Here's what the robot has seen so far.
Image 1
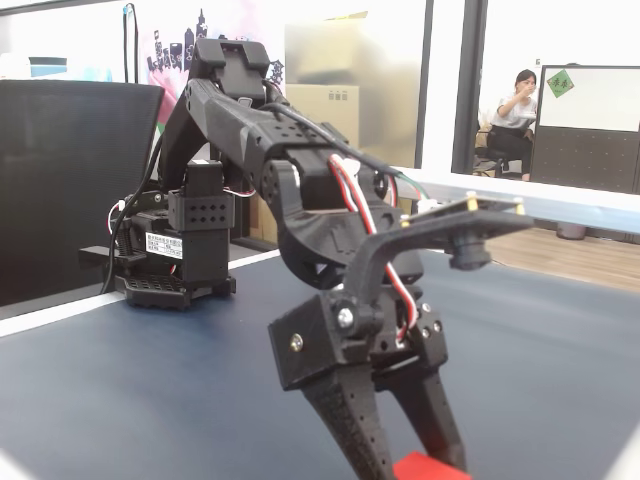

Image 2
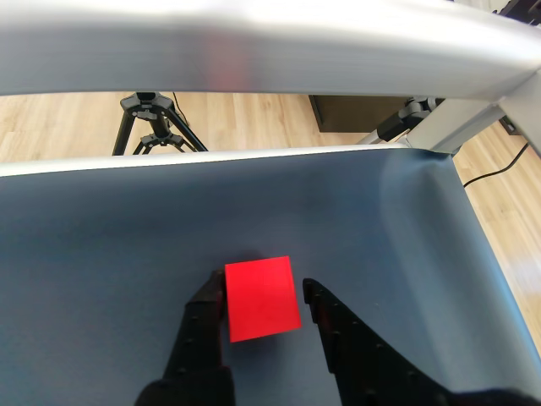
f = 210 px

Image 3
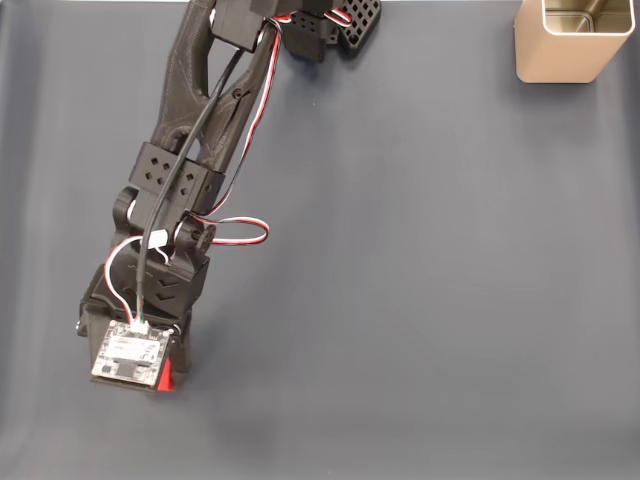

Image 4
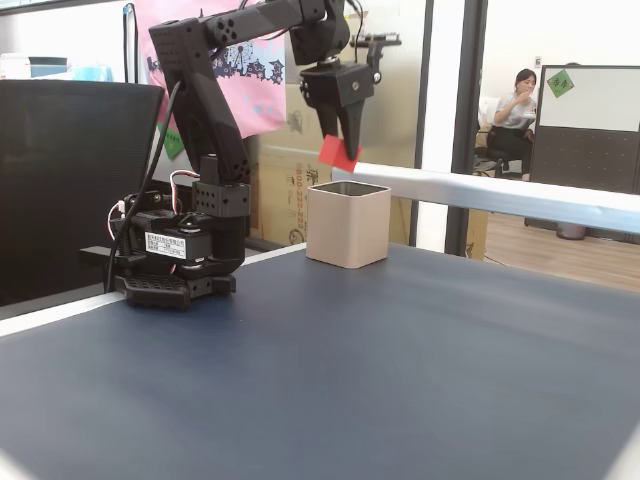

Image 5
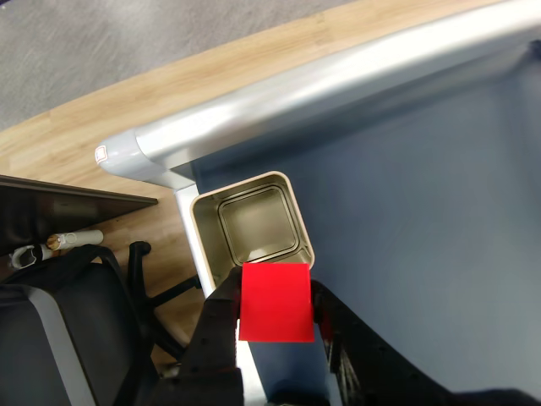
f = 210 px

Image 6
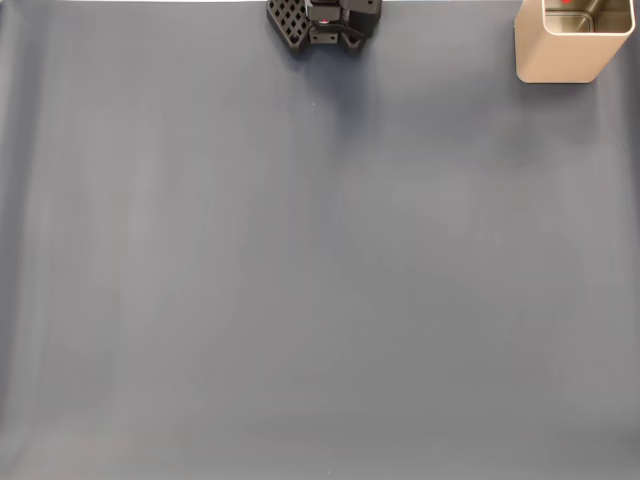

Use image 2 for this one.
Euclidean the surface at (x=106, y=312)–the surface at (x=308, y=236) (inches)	5.4
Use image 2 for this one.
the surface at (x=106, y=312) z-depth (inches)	4.8
